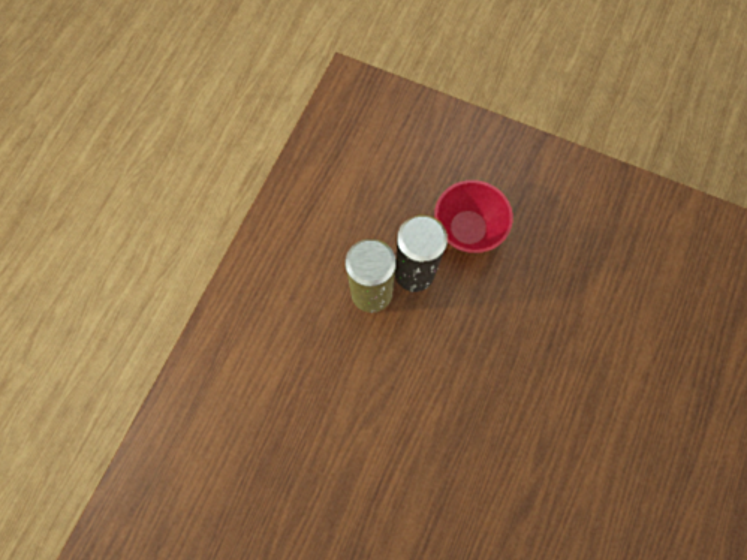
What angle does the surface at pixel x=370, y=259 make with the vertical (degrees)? 90
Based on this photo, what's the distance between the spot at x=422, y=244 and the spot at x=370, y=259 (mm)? 58
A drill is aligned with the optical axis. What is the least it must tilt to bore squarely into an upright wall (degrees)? 73
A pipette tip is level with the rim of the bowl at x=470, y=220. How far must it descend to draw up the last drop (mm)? 39
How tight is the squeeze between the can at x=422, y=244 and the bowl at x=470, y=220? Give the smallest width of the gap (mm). 20
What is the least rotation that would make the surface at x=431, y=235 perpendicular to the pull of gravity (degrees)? 0
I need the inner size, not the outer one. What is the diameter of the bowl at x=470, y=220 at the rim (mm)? 91
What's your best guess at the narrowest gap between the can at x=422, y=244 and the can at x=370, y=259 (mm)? 9
